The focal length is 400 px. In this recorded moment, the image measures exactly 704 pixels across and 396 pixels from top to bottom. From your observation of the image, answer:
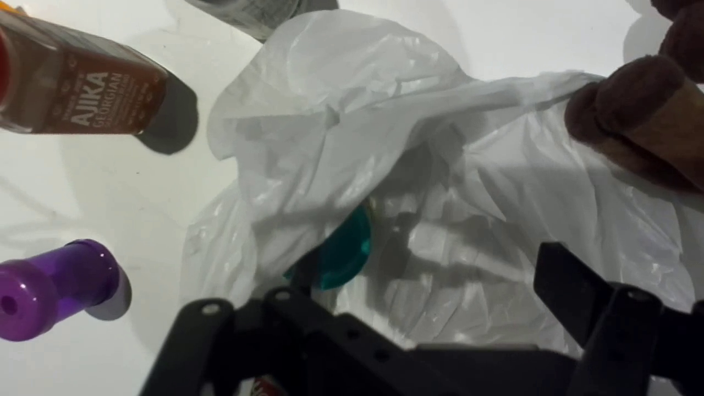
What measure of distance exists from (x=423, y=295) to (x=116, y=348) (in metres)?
0.218

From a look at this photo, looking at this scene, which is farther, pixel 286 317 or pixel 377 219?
pixel 377 219

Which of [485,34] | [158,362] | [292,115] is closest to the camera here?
[158,362]

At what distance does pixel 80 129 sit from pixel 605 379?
8.91 inches

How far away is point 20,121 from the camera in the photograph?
6.53 inches

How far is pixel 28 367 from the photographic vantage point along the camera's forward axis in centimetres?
30.2

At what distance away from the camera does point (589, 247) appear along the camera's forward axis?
0.637 feet

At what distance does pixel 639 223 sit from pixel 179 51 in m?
0.267

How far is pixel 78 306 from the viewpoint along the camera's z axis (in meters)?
0.246

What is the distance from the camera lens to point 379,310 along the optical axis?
0.236 metres

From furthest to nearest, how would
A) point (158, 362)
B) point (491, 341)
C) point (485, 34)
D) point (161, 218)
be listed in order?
point (161, 218) → point (491, 341) → point (485, 34) → point (158, 362)

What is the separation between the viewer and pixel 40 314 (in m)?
0.219

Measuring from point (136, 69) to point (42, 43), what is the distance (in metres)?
0.048

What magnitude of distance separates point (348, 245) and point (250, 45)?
0.131m

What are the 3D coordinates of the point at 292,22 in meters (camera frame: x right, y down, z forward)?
(-0.027, -0.078, 0.176)

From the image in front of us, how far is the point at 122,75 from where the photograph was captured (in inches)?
7.91

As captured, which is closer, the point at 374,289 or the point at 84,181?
the point at 374,289

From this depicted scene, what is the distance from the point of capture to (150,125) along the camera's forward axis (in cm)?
24.5

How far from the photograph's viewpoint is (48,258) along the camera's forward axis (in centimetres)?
23.5

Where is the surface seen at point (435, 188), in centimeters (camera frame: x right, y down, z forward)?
(4.3, -0.7, 21.5)

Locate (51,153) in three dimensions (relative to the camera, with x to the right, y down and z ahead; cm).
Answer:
(-19.8, -3.1, 26.4)

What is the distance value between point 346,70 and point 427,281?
124 millimetres

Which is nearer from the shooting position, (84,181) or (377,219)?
(377,219)
